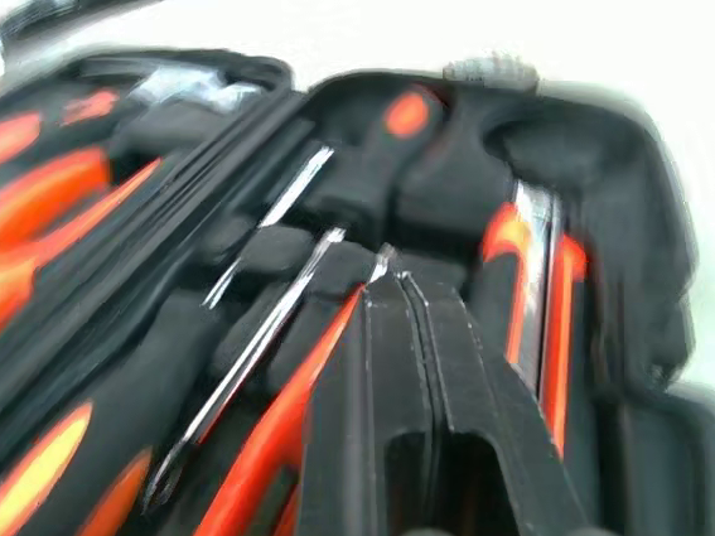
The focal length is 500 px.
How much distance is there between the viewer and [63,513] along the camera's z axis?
105mm

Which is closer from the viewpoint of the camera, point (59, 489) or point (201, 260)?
point (59, 489)

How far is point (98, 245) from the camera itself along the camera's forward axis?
154 millimetres

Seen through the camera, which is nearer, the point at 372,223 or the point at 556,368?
the point at 556,368

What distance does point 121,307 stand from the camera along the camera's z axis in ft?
0.48

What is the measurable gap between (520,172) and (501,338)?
70 mm

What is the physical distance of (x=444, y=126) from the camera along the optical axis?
20.0cm

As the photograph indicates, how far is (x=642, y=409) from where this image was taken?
111 millimetres

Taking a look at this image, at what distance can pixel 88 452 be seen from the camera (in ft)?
0.37

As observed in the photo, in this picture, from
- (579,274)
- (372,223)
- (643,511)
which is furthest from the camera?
(372,223)

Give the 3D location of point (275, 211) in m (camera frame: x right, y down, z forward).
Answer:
(-0.029, -0.020, 0.177)

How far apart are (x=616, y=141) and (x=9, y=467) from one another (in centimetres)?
18.9

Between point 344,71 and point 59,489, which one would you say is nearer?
point 59,489

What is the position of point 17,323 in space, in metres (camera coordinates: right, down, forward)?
(-0.091, 0.015, 0.134)

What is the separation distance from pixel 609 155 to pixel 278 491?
0.14 meters

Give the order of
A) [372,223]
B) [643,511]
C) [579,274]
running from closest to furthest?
[643,511]
[579,274]
[372,223]

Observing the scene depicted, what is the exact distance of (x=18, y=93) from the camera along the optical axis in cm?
21.0

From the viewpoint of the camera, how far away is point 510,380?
6.3 cm

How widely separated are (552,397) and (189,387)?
90mm

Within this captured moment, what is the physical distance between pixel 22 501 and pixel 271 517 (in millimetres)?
55

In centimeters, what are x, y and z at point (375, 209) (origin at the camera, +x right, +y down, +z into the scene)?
(0.7, -2.2, 18.8)

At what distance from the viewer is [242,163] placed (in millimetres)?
181

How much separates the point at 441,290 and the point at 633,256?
0.297ft
